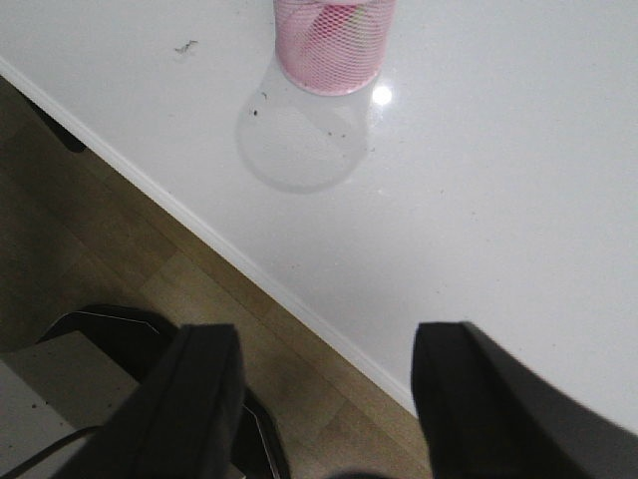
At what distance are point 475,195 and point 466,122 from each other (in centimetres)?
5.6

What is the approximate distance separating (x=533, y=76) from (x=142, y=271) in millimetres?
946

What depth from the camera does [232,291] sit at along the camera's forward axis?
109.4 cm

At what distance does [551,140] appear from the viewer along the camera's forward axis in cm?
35.2

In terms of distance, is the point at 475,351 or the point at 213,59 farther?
the point at 213,59

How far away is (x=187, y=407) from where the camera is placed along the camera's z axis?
8.5cm

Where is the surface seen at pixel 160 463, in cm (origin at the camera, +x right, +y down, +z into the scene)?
(-2.3, 3.5, 7.4)

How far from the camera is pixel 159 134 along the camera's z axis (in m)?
0.346

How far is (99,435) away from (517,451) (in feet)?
0.220

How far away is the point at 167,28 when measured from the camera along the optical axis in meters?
0.371

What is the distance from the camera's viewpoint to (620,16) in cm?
38.5

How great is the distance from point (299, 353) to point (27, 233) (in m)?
0.678

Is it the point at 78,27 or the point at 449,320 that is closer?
the point at 449,320

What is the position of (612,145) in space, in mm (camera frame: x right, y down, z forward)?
(211, -59, 352)

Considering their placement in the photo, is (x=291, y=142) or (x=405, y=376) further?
(x=291, y=142)

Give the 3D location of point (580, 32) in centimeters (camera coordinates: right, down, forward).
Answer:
(20.3, -15.0, 38.0)

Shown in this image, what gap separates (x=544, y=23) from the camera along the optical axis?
38.1 centimetres

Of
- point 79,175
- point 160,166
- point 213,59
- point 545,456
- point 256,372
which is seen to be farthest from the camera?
point 79,175

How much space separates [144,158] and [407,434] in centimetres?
87.8

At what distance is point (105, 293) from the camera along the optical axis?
1.092 meters

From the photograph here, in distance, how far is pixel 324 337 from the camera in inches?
12.19

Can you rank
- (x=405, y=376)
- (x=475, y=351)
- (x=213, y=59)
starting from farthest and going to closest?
(x=213, y=59), (x=405, y=376), (x=475, y=351)

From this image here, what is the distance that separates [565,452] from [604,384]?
0.929 ft
